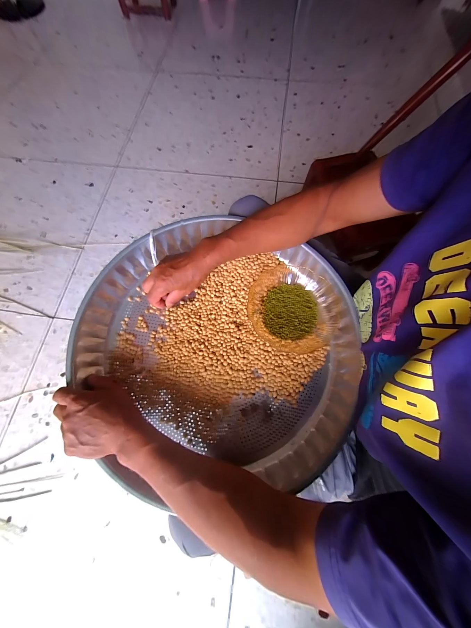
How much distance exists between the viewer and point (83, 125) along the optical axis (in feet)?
4.374

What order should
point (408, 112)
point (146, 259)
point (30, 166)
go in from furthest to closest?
point (30, 166)
point (408, 112)
point (146, 259)

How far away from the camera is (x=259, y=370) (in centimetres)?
39.2

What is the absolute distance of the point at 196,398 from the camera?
14.96 inches

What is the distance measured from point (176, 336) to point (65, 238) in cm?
104.7

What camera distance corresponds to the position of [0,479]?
72.5cm

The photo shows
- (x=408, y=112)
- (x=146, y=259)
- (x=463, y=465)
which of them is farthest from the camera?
(x=408, y=112)

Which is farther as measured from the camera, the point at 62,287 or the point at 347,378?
the point at 62,287

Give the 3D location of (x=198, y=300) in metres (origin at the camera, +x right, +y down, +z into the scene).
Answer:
(-0.077, -0.027, 0.430)

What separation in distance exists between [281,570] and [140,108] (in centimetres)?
207.4

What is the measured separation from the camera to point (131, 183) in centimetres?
112.7

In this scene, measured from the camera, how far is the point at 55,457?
74.7 cm

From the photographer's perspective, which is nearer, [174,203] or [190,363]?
[190,363]

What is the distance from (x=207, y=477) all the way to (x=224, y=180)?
1.277 m

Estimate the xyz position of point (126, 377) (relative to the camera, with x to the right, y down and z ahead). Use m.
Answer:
(-0.207, 0.120, 0.389)

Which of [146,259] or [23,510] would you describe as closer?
[146,259]

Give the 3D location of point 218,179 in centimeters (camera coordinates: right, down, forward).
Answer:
(-9.3, -73.9, 112.8)

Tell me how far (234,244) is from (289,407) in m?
0.313

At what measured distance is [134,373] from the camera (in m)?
0.391

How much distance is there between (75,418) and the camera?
0.290 m

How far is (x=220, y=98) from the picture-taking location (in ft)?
4.506

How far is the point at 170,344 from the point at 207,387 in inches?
4.37

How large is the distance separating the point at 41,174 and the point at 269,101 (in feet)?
4.744
